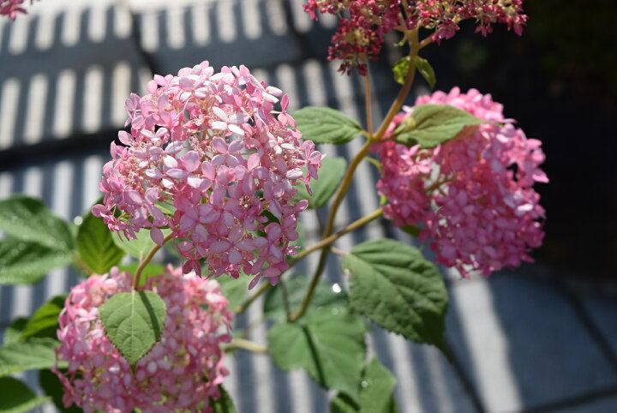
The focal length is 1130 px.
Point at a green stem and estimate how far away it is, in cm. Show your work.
Location: (353, 168)
Edges: (291, 320), (417, 32)
Size in the image = √((417 − 291)² + (320 − 32)²) = 314 px
True size ≈ 17.1 cm
Depth = focal length × true size / size in the image = 1130 × 17.1 / 314 = 61.5 cm
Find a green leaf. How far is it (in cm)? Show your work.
Location: (398, 290)
Edges: (354, 247), (443, 342)
Size in the image = √((443 − 354)² + (342 − 247)²) = 130 px
True size ≈ 7.4 cm
Depth = focal length × true size / size in the image = 1130 × 7.4 / 130 = 64.3 cm
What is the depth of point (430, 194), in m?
0.632
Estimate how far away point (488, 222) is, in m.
0.618
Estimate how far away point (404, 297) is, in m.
0.641
